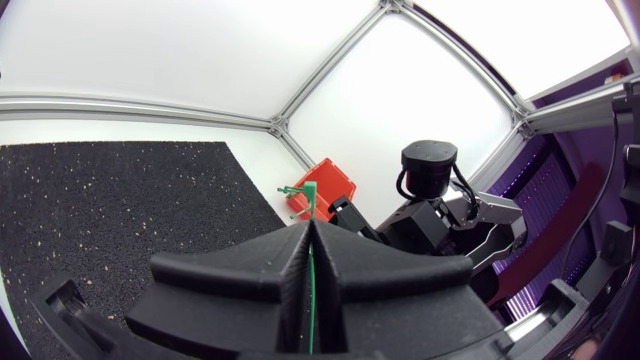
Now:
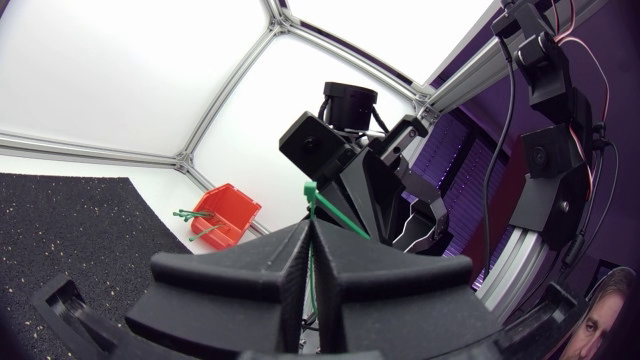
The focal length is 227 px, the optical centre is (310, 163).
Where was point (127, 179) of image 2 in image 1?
[224, 144]
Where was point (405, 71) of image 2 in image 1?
[511, 82]
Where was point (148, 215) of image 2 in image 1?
[247, 185]
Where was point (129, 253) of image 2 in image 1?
[229, 229]
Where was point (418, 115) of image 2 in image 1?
[515, 128]
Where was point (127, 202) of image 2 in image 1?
[225, 170]
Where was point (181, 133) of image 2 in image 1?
[280, 98]
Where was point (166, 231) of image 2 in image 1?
[264, 204]
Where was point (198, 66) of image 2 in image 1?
[307, 35]
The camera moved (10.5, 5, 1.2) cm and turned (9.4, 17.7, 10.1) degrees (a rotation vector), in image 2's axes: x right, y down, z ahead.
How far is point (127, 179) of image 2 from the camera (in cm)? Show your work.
Same point in image 1: (224, 144)
Lens distortion: too large to triangulate
Estimated depth ≈ 48.3 cm
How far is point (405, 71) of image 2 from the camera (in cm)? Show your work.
Same point in image 1: (511, 82)
Lens distortion: too large to triangulate
Estimated depth ≈ 70.8 cm
